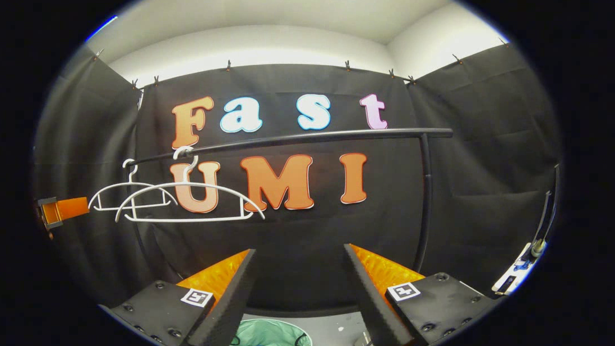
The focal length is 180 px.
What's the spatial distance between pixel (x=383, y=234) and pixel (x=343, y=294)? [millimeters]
Around 580 millimeters

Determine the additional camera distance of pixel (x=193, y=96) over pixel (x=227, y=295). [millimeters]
Around 760 millimeters

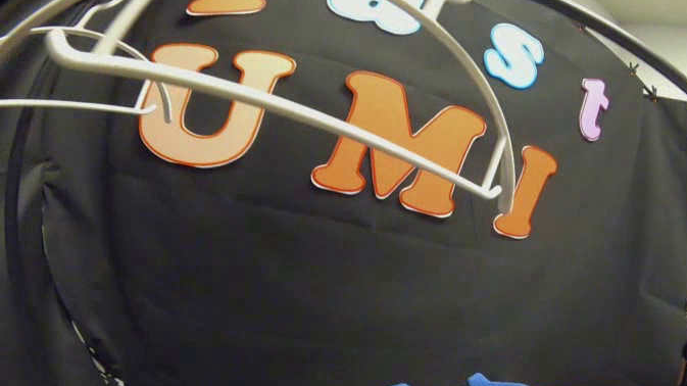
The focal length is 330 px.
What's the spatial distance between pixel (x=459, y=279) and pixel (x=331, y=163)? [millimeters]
Around 511 millimeters

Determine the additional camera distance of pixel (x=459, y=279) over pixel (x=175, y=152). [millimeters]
Around 197 millimeters

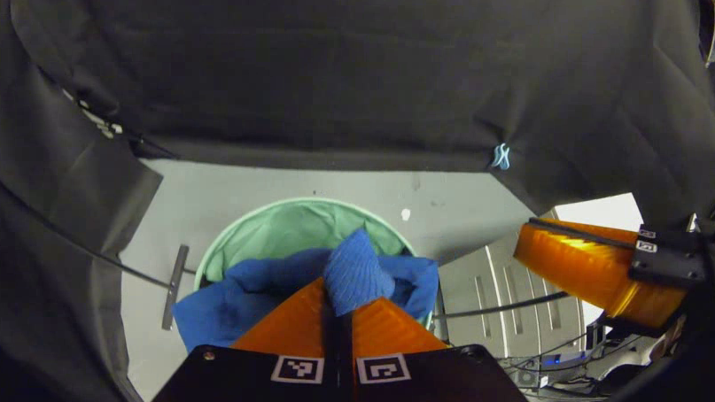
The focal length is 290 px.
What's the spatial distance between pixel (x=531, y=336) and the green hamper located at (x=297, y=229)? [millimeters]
Around 608 millimeters

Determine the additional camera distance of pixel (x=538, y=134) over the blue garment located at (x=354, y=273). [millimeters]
Around 966 millimeters

